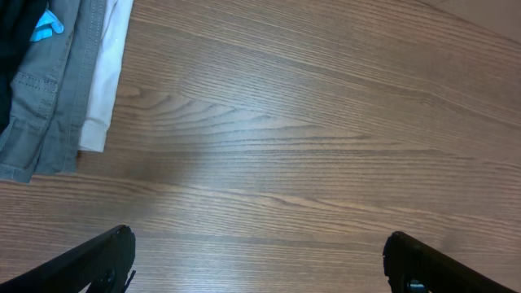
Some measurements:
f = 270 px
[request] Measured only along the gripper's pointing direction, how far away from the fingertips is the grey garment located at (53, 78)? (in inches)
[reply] 8.2 in
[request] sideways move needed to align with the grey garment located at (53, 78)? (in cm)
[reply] 21.9 cm left
